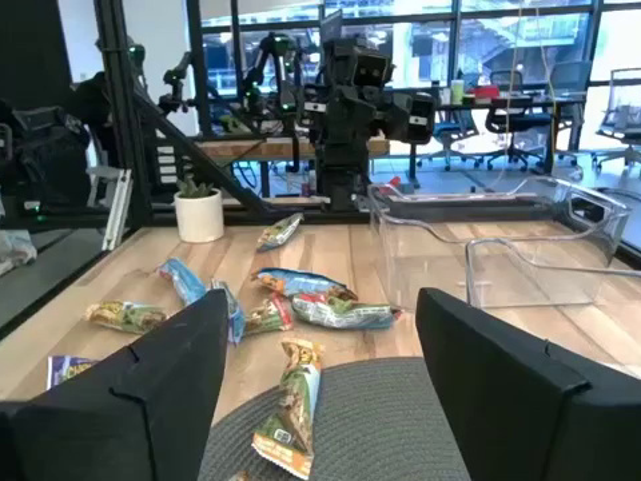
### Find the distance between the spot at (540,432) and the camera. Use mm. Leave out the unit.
66

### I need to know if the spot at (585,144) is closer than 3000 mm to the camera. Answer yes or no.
no

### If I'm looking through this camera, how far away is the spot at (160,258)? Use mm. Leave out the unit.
633

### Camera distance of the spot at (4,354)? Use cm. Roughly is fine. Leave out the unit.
40

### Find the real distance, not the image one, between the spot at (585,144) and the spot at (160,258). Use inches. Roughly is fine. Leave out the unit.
178

